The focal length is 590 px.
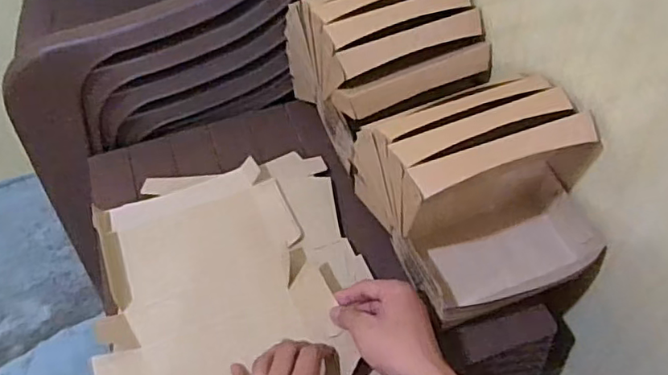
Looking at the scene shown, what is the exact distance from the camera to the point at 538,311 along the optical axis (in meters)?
0.61

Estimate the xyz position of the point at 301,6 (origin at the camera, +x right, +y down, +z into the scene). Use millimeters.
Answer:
(-39, -215, 696)

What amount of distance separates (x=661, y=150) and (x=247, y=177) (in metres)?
0.45

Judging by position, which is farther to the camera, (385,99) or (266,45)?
(266,45)

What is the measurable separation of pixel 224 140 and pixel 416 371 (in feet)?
1.46

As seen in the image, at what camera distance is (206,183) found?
73.0cm

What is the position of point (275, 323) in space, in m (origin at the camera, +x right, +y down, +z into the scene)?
(-0.060, 0.141, 0.607)

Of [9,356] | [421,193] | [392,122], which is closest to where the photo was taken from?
[421,193]

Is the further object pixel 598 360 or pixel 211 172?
pixel 211 172

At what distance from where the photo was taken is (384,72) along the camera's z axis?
2.165 ft

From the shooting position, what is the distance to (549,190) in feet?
2.09

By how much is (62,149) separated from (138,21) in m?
0.21

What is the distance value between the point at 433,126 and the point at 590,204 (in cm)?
18.2

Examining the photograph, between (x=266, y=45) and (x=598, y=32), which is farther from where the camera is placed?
(x=266, y=45)

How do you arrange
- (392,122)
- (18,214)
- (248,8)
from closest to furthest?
(392,122) < (248,8) < (18,214)

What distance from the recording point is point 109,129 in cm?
80.5

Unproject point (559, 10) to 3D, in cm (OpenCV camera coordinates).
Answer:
(21.2, -16.7, 55.2)

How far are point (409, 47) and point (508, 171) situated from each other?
17.5 centimetres

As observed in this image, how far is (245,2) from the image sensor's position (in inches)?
30.25

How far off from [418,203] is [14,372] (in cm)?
109.9

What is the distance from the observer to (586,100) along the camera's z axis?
0.55 m

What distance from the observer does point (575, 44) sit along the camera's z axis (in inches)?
21.30

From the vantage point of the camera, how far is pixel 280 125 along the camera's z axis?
817 mm
